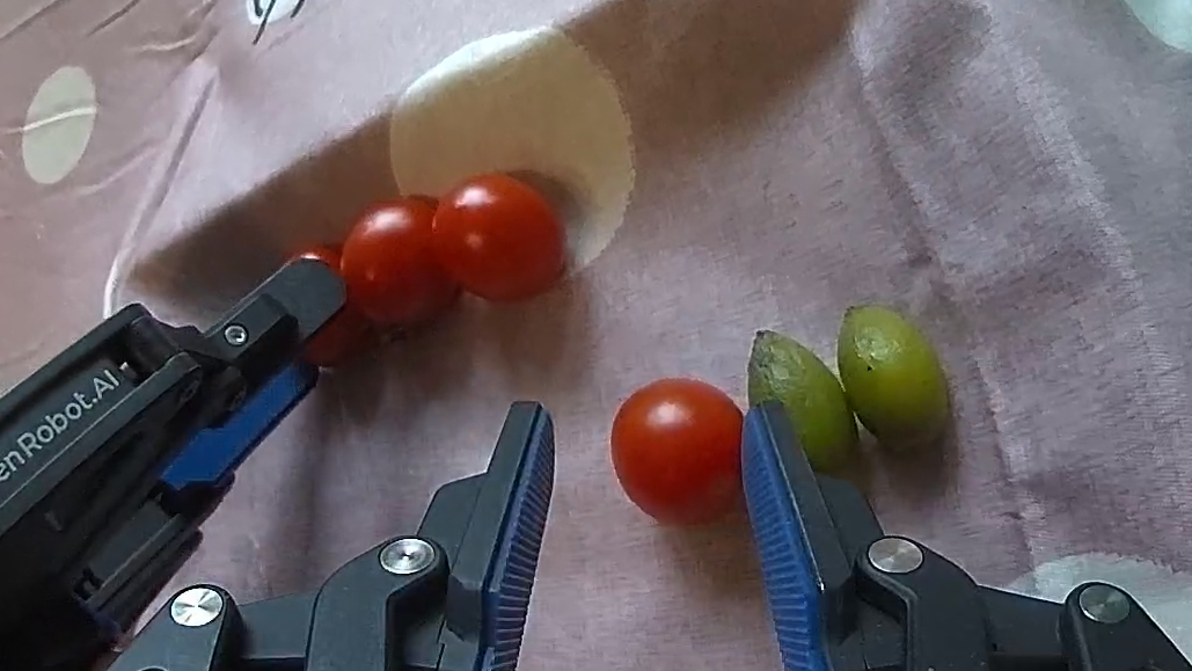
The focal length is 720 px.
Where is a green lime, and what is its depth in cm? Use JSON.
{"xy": [781, 373], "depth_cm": 12.4}
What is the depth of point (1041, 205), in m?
0.105
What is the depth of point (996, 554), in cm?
10.3
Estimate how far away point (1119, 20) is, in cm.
12.6
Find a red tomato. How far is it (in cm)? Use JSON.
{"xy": [672, 430], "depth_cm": 12.0}
